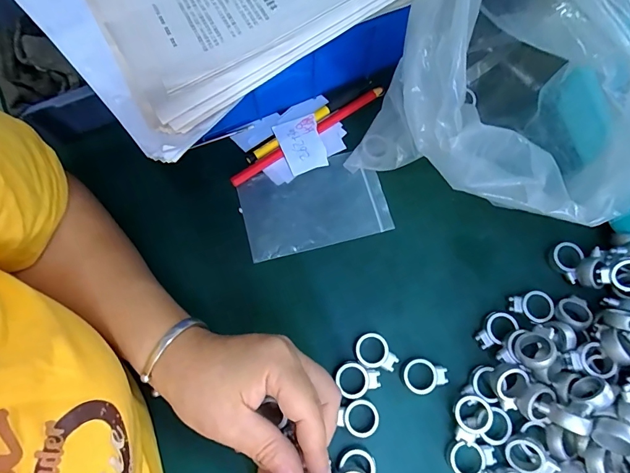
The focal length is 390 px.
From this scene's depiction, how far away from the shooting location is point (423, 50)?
0.24 metres

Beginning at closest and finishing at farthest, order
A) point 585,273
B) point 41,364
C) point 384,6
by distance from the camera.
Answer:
point 41,364 → point 384,6 → point 585,273

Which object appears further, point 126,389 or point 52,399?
point 126,389

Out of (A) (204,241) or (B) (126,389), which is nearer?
(B) (126,389)

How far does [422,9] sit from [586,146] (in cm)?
14.9

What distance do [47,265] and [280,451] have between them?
0.19 metres

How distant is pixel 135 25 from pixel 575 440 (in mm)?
439

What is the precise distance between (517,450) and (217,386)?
0.23 metres

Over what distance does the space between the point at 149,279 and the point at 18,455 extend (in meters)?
0.13

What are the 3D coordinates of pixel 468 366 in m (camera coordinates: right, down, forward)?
(0.121, 0.103, 0.309)

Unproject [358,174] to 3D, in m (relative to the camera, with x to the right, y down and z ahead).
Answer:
(0.039, -0.056, 0.355)

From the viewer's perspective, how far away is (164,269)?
1.092 feet

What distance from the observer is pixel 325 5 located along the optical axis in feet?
0.85

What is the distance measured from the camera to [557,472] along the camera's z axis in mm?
274

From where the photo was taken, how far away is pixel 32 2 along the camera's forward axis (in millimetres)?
310

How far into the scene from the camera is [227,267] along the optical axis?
33.1 cm

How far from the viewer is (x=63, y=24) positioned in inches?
11.85

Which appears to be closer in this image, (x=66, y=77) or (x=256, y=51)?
(x=256, y=51)

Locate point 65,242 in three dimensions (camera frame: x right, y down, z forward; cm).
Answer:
(-16.7, 0.4, 26.3)

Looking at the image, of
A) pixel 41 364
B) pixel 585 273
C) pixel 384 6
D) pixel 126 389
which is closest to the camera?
pixel 41 364

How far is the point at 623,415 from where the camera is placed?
260 millimetres

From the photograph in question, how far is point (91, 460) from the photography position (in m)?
0.19

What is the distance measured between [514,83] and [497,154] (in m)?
0.15
